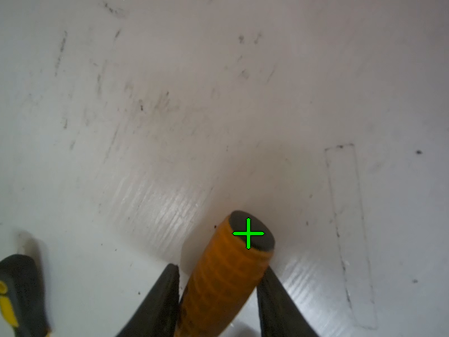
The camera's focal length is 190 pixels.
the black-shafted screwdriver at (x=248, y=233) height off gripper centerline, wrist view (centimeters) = up: 3.2
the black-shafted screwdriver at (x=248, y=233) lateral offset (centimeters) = right: 1.2
